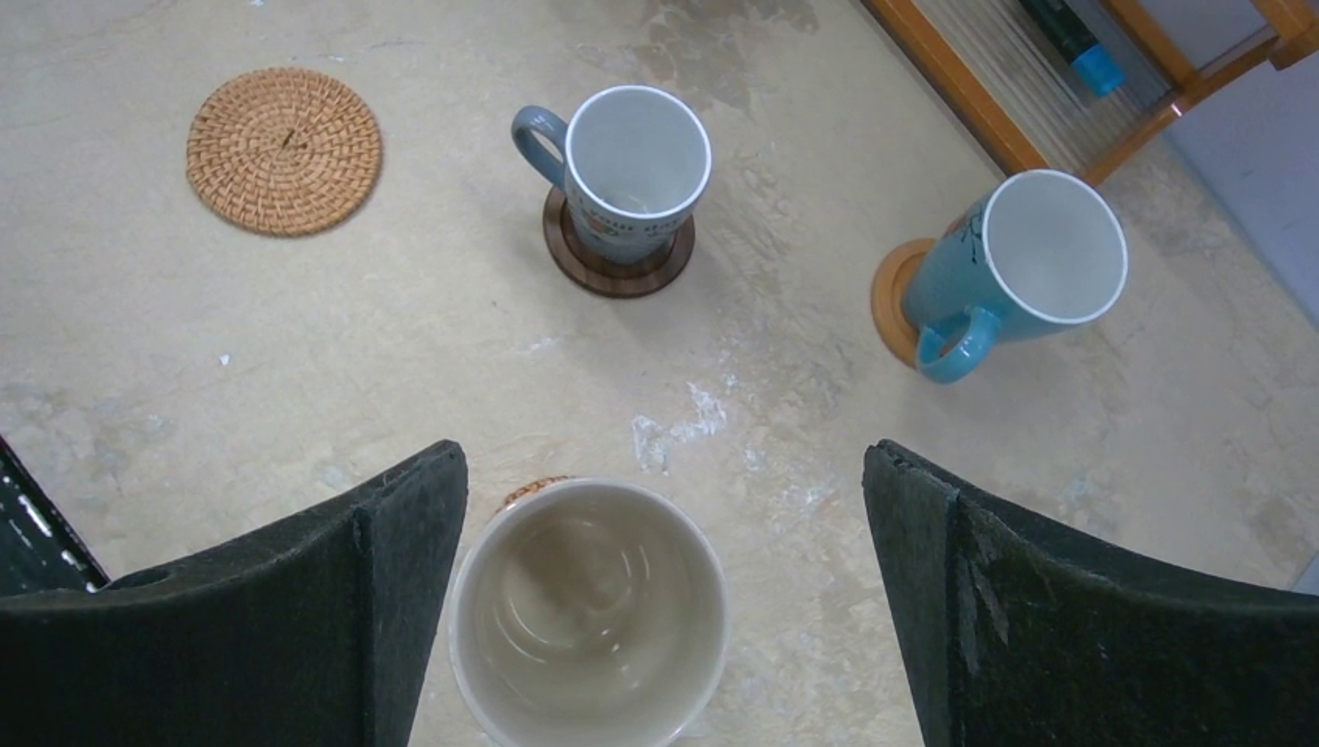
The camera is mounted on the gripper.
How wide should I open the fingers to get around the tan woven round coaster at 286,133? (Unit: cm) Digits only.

9.8

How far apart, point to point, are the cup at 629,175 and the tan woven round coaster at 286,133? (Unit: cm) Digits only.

19.6

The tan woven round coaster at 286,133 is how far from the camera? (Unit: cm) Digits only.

36.7

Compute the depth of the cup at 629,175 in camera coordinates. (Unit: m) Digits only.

0.334

